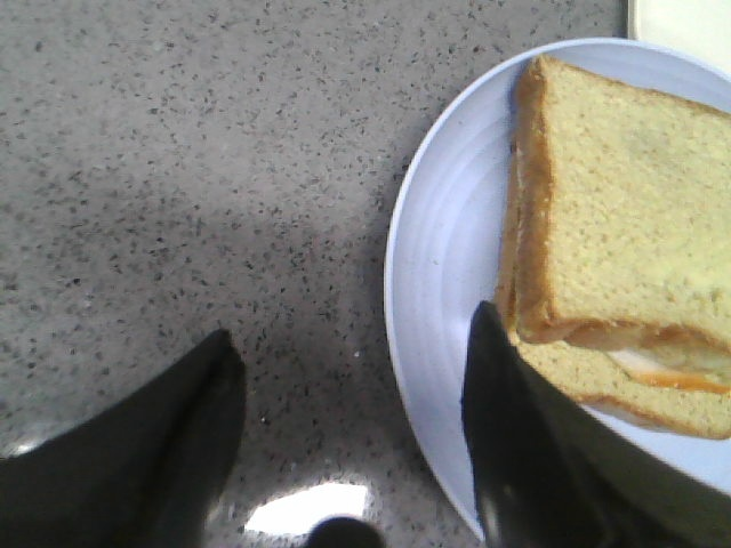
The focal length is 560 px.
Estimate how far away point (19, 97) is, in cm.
21.3
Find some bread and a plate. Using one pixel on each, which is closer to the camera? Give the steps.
Bread: pixel (541, 314), depth ~ 17.2 cm
Plate: pixel (442, 248), depth ~ 23.1 cm
Comparison: 17.2 < 23.1
Answer: bread
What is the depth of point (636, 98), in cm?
22.9
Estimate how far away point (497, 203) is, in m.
0.24
